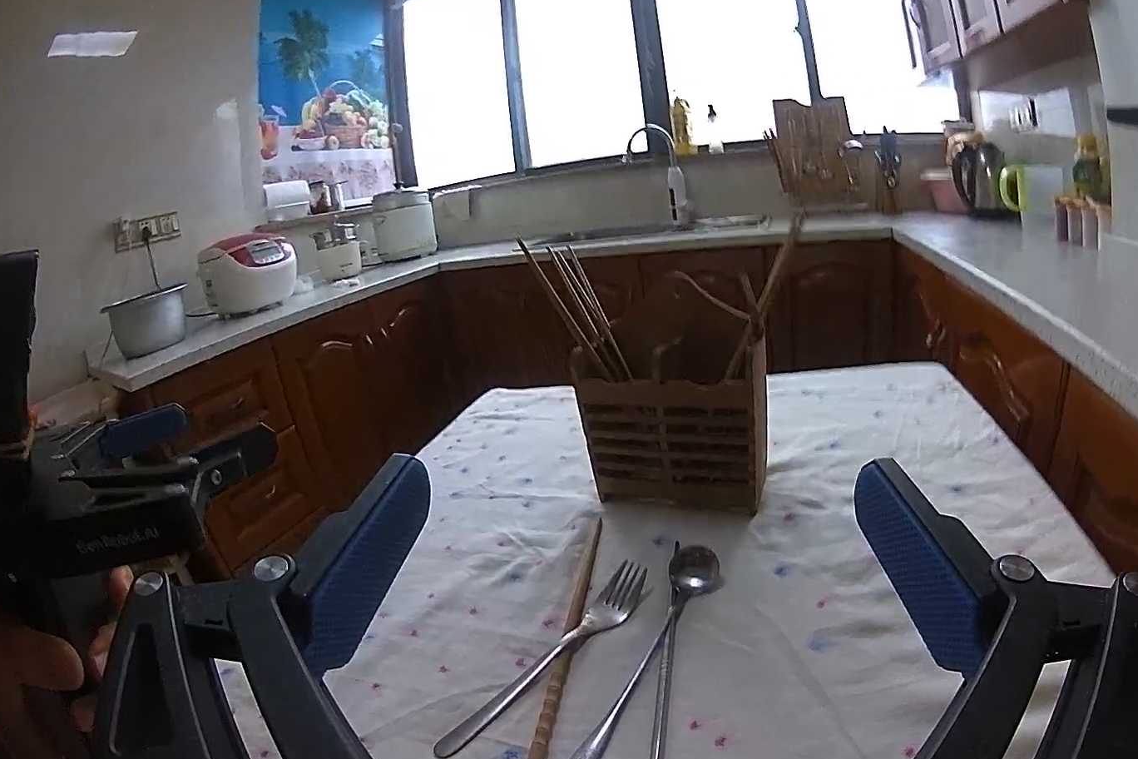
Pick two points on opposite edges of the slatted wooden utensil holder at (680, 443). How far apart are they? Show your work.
True size ≈ 14.8 cm
Opposite edges: (586, 436), (766, 425)
Size in pixels = √((766 - 586)² + (436 - 425)²) = 180 px
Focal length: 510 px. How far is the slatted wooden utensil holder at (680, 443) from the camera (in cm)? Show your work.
Distance = focal length · true size / size in pixels = 510 · 14.8 / 180 = 41.9 cm
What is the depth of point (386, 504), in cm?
8.7
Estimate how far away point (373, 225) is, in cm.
187.8
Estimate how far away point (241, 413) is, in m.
0.896
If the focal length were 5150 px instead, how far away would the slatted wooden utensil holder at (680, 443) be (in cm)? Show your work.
Distance = focal length · true size / size in pixels = 5150 · 14.8 / 180 = 423.4 cm
